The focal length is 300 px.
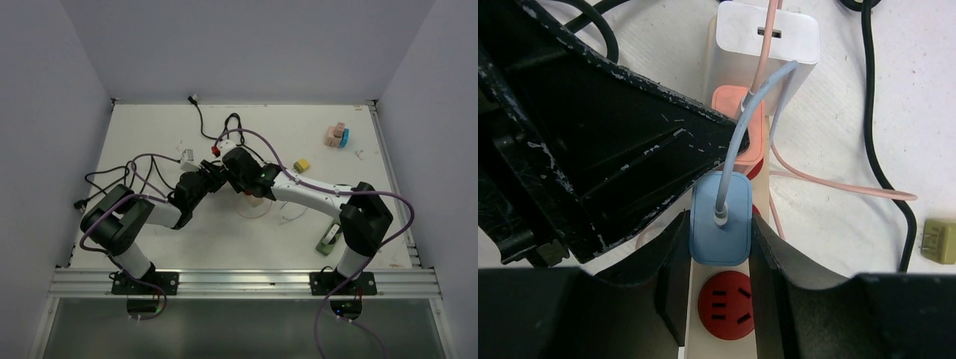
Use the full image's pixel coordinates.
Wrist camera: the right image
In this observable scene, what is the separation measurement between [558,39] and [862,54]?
10.63 inches

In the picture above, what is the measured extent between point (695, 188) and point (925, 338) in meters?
0.11

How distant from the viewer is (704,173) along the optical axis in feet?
0.42

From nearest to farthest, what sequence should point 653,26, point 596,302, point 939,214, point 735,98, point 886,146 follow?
point 596,302, point 735,98, point 653,26, point 886,146, point 939,214

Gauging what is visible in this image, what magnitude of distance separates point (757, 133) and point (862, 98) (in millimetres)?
179

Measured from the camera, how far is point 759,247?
0.10 metres

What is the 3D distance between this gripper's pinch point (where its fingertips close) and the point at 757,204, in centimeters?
3.1

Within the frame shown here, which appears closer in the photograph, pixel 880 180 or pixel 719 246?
pixel 719 246

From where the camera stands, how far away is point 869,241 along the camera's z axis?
0.29 m

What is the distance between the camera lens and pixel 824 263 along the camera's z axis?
0.931ft

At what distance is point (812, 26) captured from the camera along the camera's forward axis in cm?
14.7

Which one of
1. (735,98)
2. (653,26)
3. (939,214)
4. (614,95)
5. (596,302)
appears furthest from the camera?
(939,214)

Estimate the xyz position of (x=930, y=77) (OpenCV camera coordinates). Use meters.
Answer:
(0.204, -0.104, 0.284)

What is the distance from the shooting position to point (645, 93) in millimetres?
98

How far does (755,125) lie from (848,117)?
0.16 metres

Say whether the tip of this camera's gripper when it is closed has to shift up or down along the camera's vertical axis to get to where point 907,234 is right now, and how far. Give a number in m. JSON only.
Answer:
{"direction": "down", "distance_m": 0.030}

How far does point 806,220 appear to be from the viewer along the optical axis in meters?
0.28

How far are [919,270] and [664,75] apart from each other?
31.8 centimetres

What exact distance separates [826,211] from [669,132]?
0.21 m

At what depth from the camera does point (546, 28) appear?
0.234ft

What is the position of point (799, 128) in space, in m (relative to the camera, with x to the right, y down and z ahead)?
(0.069, -0.050, 0.263)

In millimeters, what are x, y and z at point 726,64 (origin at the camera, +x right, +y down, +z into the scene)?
(2, -58, 142)

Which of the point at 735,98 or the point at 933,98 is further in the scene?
the point at 933,98

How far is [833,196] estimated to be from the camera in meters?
0.28

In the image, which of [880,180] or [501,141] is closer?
[501,141]

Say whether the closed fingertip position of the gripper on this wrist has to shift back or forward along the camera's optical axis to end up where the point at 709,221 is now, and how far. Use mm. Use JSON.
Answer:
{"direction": "back", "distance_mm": 20}

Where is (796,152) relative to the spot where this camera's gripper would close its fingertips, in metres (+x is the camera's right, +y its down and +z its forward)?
(0.067, -0.046, 0.116)
